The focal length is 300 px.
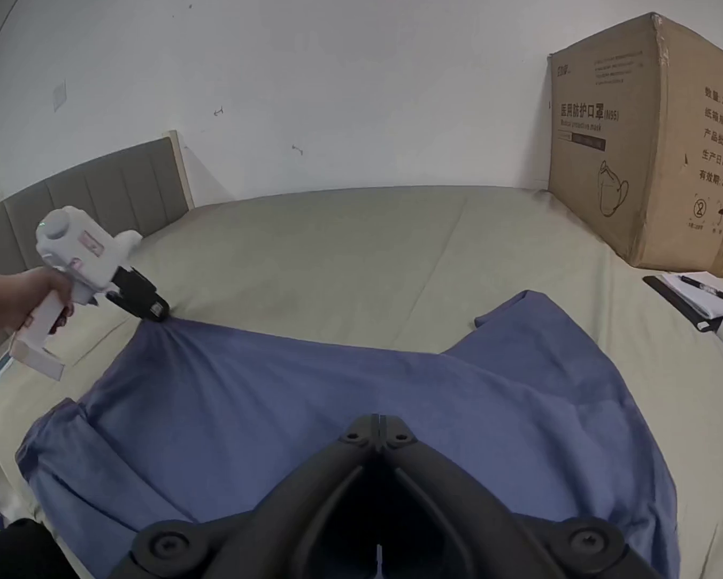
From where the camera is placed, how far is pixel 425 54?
2.633ft

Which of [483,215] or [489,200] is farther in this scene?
[489,200]

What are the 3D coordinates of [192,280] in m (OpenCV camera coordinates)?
(-0.339, -0.018, 0.552)

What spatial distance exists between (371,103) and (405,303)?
0.84 metres

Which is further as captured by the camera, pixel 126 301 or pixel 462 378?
pixel 126 301

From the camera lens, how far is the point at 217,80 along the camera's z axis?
962 mm

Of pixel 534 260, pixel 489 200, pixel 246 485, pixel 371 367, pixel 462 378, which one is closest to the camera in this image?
pixel 246 485

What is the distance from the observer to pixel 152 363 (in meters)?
0.33

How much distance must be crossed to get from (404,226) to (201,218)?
806 millimetres

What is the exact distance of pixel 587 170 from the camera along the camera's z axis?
0.61m

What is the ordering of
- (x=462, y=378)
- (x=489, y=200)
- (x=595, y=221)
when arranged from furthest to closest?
(x=489, y=200) > (x=595, y=221) > (x=462, y=378)

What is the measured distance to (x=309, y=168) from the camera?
1102mm

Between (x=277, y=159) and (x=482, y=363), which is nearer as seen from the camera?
(x=482, y=363)

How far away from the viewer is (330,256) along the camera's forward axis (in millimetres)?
561

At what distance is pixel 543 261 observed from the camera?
1.547ft

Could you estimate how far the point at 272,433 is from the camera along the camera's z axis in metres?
0.24

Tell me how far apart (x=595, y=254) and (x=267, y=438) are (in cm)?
62.9

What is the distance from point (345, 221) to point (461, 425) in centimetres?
59.1

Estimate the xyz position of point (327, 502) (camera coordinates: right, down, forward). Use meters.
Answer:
(-0.009, 0.051, 0.062)

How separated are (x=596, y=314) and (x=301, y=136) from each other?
1.08m

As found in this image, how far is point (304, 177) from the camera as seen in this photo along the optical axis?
44.26 inches

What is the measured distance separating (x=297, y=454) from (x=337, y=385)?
0.259 ft

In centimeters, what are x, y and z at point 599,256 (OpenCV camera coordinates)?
(46.3, -6.6, 47.1)
